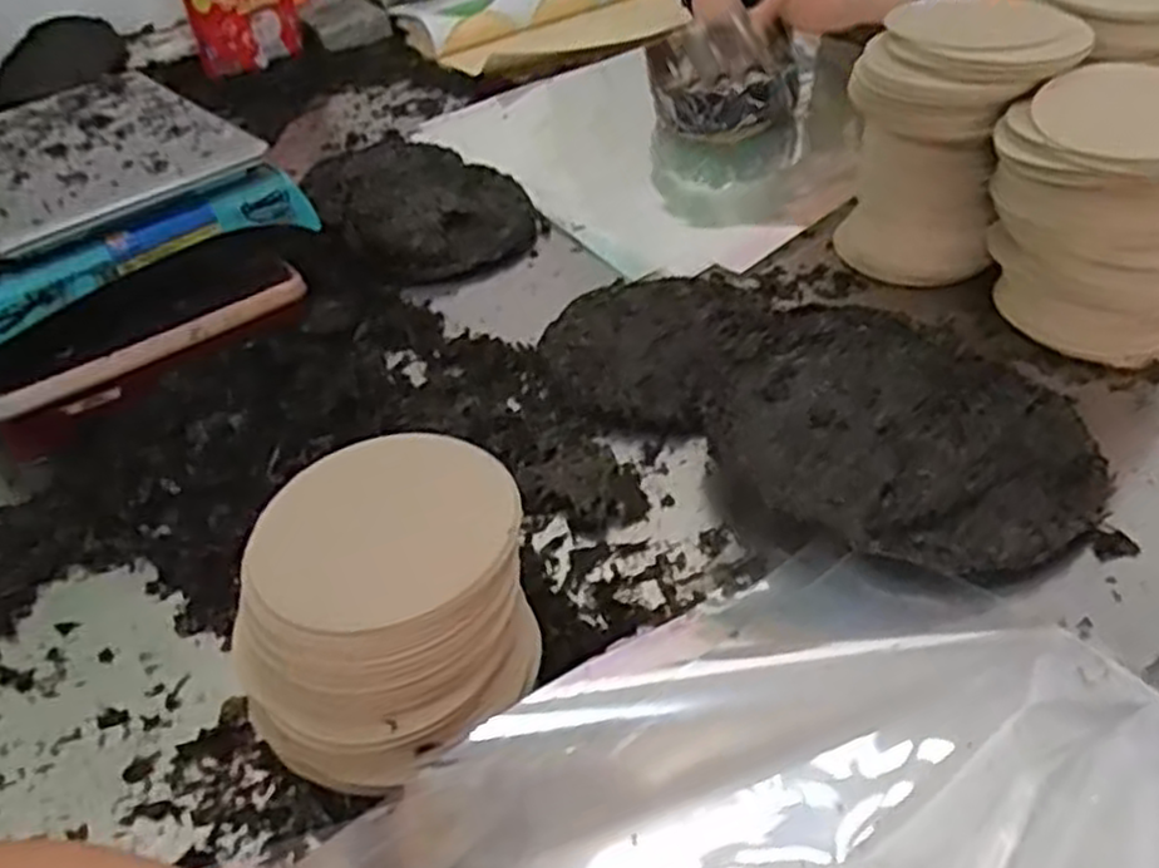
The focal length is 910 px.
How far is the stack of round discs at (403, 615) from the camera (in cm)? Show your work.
Opposite edges: (387, 434), (385, 792)
True size ~ 19.9 cm
Size in pixels = sqrt((387 - 385)**2 + (792 - 434)**2) = 358 px
Depth = focal length * true size / size in pixels = 910 * 19.9 / 358 = 50.6 cm
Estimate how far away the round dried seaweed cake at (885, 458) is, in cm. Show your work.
Opposite edges: (743, 362), (1093, 530)
True size ~ 27.0 cm
Size in pixels = sqrt((1093 - 743)**2 + (530 - 362)**2) = 388 px
Depth = focal length * true size / size in pixels = 910 * 27.0 / 388 = 63.3 cm
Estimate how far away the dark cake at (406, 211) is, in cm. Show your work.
Opposite edges: (316, 165), (519, 256)
True size ~ 25.4 cm
Size in pixels = sqrt((519 - 316)**2 + (256 - 165)**2) = 222 px
Depth = focal length * true size / size in pixels = 910 * 25.4 / 222 = 104.1 cm
